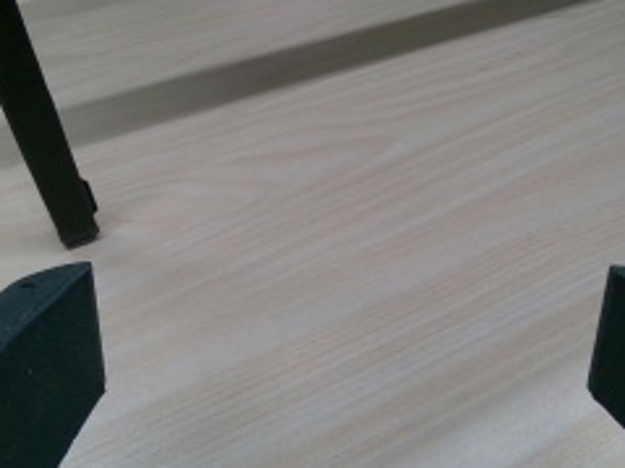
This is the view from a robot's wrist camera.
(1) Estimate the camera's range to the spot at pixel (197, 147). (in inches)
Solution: About 10.7 inches from the camera.
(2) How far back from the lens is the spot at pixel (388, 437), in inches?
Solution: Somewhere near 5.9 inches.
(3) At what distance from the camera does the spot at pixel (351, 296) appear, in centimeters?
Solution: It's about 19.1 centimeters away.
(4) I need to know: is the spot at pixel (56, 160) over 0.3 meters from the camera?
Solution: no
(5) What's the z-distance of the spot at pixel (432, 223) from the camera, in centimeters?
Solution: It's 22.2 centimeters away.
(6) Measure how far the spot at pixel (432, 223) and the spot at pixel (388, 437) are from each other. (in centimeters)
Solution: It's about 9.7 centimeters.
